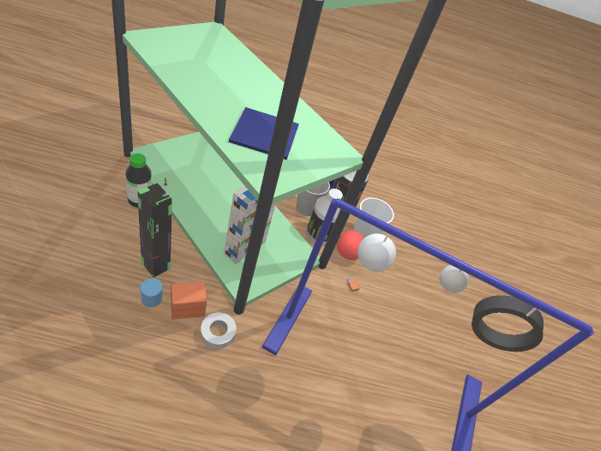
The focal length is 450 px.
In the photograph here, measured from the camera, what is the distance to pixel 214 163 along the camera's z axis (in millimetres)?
1101

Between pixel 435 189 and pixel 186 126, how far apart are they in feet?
2.313

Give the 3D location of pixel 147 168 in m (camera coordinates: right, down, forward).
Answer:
(-0.314, -0.118, 0.929)

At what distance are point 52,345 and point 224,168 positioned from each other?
52.9 cm

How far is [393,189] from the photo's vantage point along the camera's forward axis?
3.977ft

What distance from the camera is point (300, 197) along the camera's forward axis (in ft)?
3.409

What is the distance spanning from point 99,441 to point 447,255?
0.576m

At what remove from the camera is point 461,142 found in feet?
4.743

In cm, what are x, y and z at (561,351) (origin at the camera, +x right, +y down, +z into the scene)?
(36.6, 17.7, 62.1)

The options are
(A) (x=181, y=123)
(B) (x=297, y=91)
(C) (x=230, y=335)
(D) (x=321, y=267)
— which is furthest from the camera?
(A) (x=181, y=123)

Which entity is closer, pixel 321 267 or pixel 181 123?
pixel 321 267

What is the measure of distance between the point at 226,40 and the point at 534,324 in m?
0.767

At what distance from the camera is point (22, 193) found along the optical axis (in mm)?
938

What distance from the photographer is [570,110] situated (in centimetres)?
179.6

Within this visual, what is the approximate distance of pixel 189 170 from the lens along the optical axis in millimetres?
1066

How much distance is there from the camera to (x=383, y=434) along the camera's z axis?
2.557 feet

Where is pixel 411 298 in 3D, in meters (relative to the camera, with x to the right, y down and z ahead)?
(0.245, 0.161, 0.984)

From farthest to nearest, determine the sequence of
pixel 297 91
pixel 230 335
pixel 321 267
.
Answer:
pixel 321 267 → pixel 230 335 → pixel 297 91

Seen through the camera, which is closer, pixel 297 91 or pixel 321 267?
pixel 297 91

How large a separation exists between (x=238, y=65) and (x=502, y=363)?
2.652 feet

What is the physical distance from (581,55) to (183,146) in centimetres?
219.8

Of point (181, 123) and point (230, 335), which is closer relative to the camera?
point (230, 335)

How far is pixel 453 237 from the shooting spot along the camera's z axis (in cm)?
114.3
